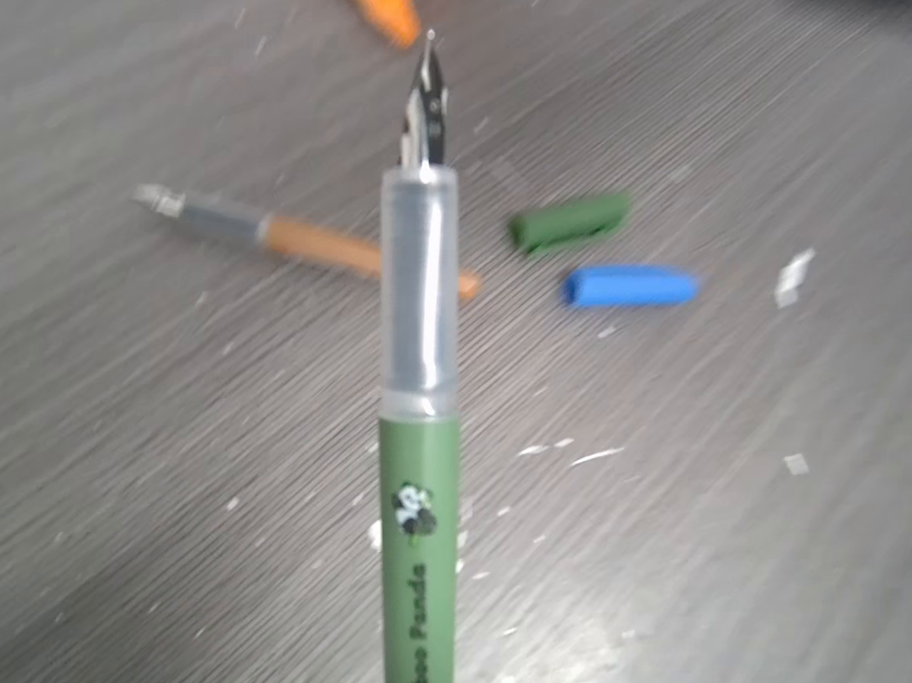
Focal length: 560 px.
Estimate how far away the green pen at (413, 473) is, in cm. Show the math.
Real span ≈ 1.1 cm
Edges: (380, 473), (458, 473)
Span in the image = 458 − 380 = 78 px
Depth = focal length × real span ÷ span in the image = 560 × 1.1 ÷ 78 = 7.9 cm
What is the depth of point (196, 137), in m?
0.212
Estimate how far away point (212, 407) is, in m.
0.187
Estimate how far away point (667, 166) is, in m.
0.272
